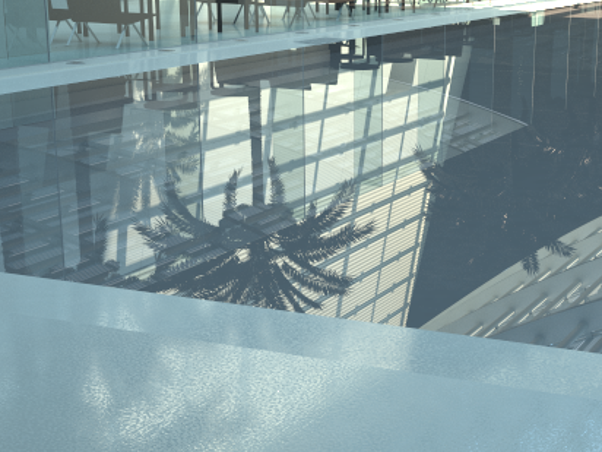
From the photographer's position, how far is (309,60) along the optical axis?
14.8 meters

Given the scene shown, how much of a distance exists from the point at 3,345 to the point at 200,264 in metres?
1.41

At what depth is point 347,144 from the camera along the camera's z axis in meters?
9.02

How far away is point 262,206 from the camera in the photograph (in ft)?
22.8

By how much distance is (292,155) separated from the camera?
853cm

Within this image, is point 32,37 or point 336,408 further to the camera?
point 32,37

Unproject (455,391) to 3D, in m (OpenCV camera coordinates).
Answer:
(0.48, 0.52, 3.97)

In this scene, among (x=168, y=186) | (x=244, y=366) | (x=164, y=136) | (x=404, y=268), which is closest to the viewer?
(x=244, y=366)

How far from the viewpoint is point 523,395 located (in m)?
3.92

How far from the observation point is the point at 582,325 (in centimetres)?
479

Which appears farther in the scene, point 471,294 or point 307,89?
point 307,89

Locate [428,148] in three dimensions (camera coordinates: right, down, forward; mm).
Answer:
(887, -532, 8846)

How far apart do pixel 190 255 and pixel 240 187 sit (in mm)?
1593

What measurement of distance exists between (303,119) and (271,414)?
21.5 ft

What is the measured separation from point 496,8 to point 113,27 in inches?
472

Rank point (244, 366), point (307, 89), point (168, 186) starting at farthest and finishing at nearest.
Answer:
point (307, 89), point (168, 186), point (244, 366)

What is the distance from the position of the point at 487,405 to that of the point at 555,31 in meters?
16.6

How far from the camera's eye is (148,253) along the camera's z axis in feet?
19.5

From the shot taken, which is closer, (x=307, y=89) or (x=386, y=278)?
(x=386, y=278)

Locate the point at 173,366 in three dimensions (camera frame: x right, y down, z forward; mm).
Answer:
(-417, 465, 4247)

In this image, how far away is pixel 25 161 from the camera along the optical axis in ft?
27.2

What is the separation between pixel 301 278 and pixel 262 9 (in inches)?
488

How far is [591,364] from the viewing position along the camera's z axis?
4.31 metres
